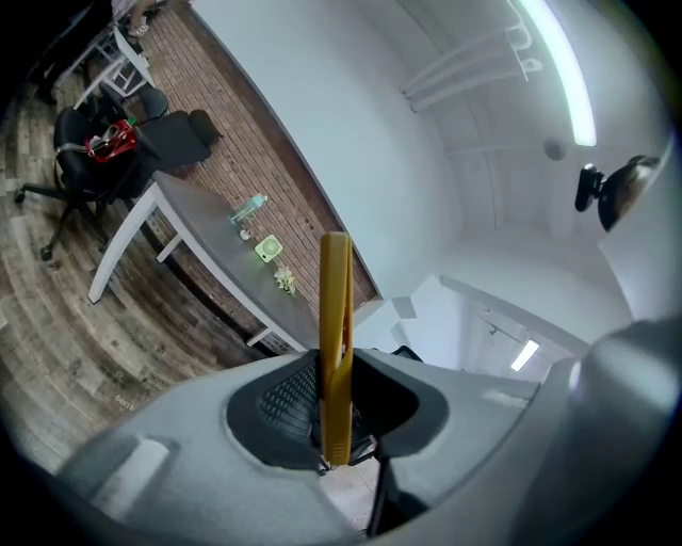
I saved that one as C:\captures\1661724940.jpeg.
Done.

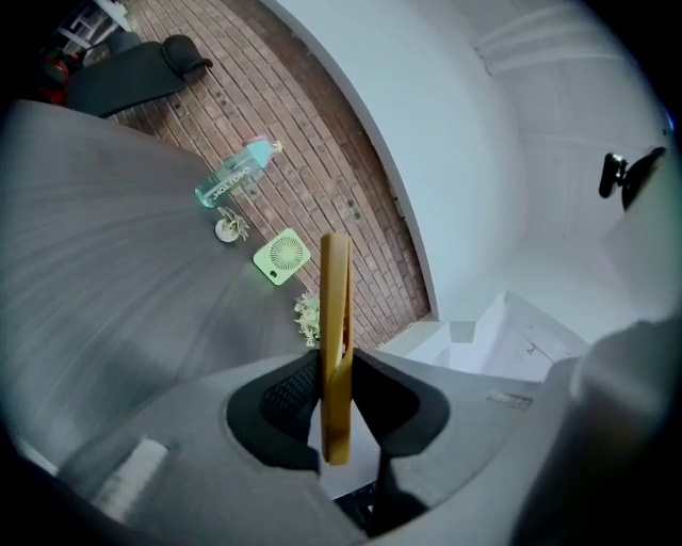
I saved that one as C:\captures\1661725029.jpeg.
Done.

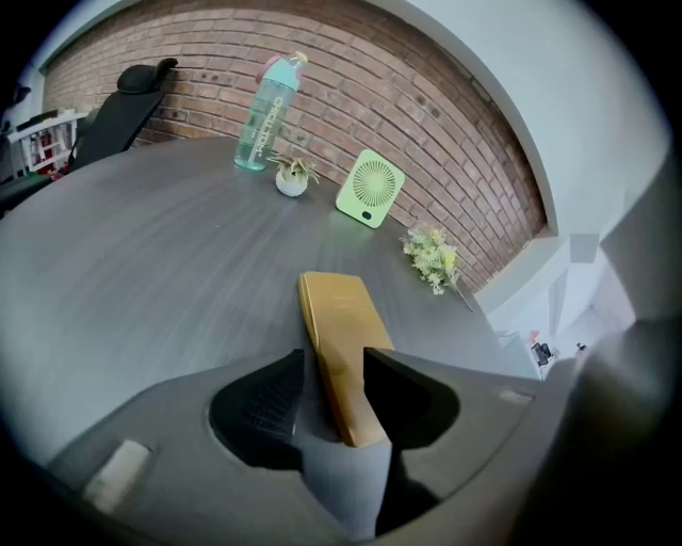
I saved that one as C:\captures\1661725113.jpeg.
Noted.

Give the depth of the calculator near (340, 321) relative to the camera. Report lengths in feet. 0.4 feet
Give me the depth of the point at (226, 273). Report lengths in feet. 0.4 feet
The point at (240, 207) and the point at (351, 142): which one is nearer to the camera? the point at (240, 207)
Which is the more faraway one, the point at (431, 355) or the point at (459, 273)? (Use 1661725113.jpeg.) the point at (459, 273)
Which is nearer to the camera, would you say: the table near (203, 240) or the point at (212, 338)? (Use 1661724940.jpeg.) the table near (203, 240)
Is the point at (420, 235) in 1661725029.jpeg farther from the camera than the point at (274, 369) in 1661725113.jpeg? yes
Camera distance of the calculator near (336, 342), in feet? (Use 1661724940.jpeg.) 0.3 feet
